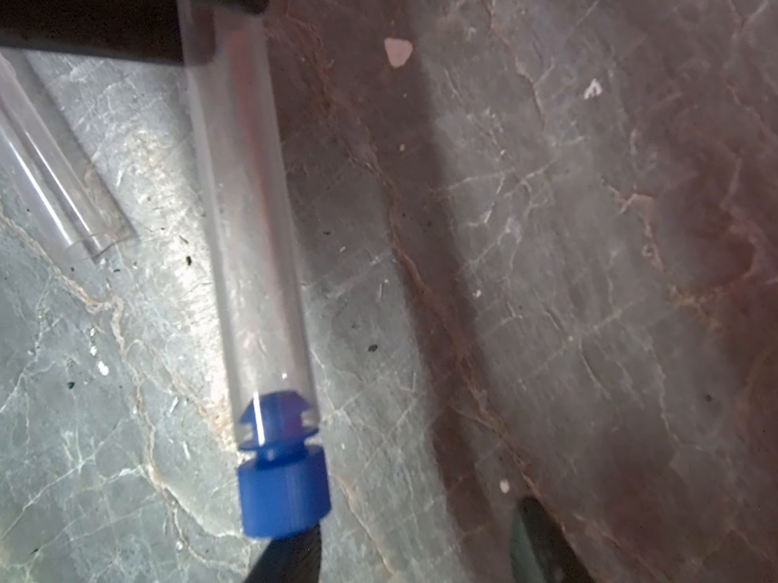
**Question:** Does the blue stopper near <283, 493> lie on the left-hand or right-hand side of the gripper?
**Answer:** Pretty sure it's left.

